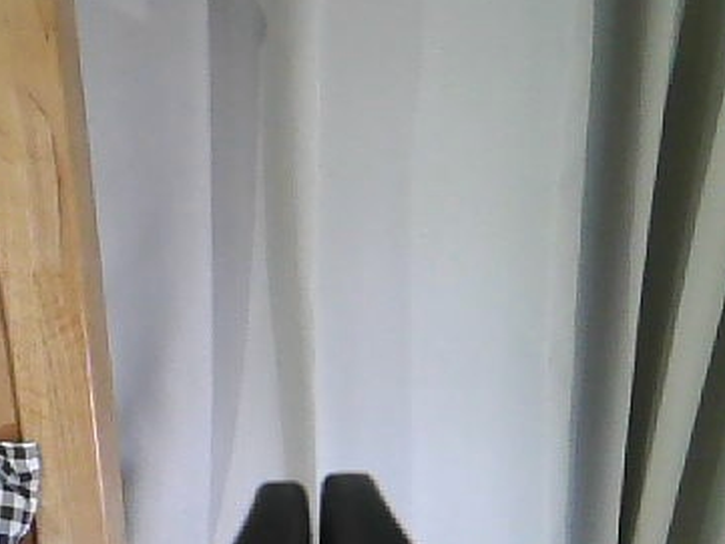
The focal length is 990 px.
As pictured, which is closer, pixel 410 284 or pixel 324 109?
pixel 324 109

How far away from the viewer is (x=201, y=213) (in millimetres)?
848

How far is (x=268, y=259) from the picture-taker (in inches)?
32.66

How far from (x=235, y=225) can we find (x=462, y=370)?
0.766 ft

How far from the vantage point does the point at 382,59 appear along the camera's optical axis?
78.4 centimetres

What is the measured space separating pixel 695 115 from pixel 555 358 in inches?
10.27

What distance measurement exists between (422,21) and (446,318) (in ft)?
0.811

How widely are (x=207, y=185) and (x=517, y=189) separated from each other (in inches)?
10.18

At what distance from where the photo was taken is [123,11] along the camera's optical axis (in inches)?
30.69

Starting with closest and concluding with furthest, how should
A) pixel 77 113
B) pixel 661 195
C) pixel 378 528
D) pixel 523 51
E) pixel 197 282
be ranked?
pixel 378 528
pixel 77 113
pixel 523 51
pixel 197 282
pixel 661 195

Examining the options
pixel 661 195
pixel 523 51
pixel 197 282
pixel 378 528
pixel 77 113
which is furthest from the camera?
pixel 661 195

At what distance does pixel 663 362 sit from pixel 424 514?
28.6cm

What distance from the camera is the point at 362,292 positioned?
2.706ft

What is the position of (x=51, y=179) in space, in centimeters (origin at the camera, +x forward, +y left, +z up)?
(68.8, 21.8, 6.5)

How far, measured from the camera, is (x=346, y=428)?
2.773 feet

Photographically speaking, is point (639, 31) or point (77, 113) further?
point (639, 31)

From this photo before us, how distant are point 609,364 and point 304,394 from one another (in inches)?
12.87

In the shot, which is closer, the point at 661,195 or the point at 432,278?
the point at 432,278

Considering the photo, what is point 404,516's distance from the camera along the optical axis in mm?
904

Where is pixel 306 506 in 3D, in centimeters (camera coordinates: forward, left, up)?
(11.2, 0.6, -2.7)

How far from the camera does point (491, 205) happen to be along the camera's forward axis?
828 millimetres

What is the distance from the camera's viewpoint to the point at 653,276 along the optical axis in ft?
3.213

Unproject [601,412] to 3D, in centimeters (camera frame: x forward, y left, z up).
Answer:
(99.8, -23.6, -14.0)
